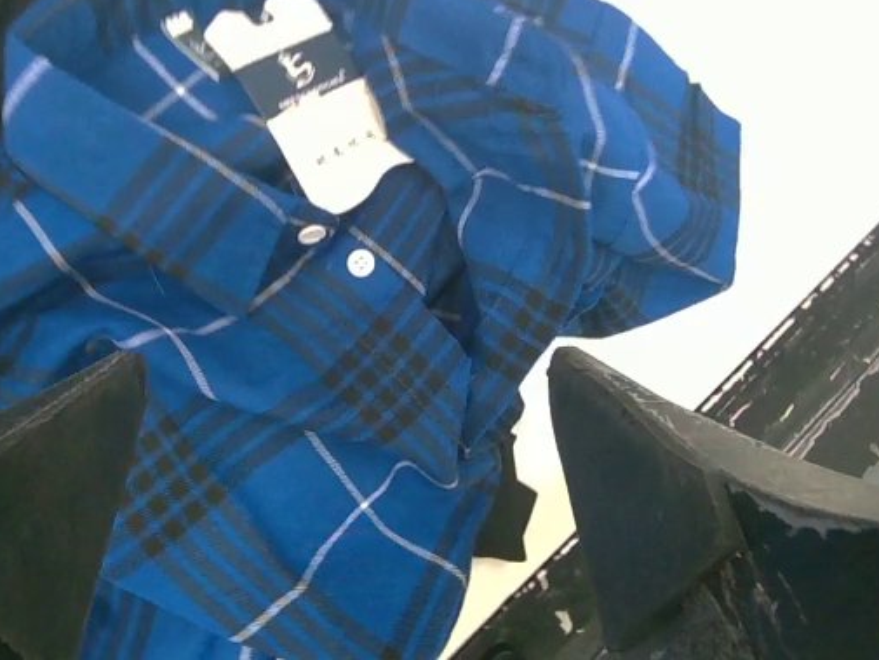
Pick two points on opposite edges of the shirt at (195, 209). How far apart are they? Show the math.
Real size ≈ 26.6 cm
Opposite edges: (5, 59), (499, 448)
Size in the image = √((499 − 5)² + (448 − 59)²) = 629 px
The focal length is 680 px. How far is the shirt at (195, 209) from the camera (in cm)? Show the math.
Distance = focal length × real size / size in the image = 680 × 26.6 / 629 = 28.8 cm
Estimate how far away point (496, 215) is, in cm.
29.7
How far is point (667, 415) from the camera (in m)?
0.101
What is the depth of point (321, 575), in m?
0.270
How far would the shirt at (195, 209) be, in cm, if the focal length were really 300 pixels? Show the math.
Distance = focal length × real size / size in the image = 300 × 26.6 / 629 = 12.7 cm
